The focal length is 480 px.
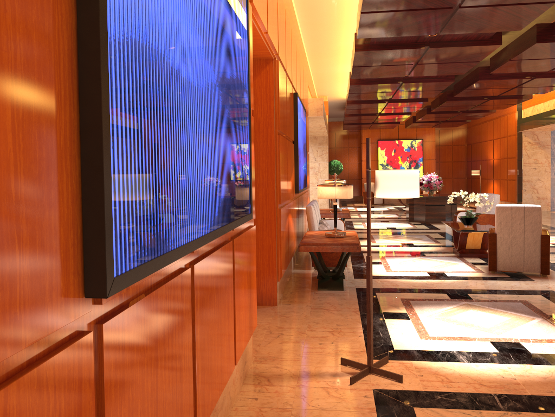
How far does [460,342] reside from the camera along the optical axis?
397cm

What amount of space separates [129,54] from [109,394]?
91 cm

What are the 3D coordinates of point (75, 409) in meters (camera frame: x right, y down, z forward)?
(-0.46, 0.50, 1.10)

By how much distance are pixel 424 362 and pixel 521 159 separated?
15.1 metres

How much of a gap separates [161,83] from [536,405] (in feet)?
9.46

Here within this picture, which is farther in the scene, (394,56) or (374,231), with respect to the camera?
(374,231)

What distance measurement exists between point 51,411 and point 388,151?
2138 centimetres

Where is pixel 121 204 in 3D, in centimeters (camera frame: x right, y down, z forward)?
(-40, 4, 123)

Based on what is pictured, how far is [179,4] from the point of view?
1.71 metres

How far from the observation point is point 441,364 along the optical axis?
11.6 feet

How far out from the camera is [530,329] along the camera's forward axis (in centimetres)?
429

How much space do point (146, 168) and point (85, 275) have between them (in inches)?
14.7

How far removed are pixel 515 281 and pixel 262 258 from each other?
337 centimetres

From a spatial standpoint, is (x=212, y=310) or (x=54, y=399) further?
(x=212, y=310)

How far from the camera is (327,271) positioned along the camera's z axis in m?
6.38

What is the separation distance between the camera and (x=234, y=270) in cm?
283

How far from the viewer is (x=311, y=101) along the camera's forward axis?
11.2 meters

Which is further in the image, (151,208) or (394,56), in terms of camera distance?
(394,56)

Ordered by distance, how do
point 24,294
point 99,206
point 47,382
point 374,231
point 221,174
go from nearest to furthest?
point 24,294 → point 47,382 → point 99,206 → point 221,174 → point 374,231

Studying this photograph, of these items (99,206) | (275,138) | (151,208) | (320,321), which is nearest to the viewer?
(99,206)

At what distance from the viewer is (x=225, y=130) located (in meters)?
2.40

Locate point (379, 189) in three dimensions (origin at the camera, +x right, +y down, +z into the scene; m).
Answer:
(0.70, 0.00, 3.29)

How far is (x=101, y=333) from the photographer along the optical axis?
1237 mm
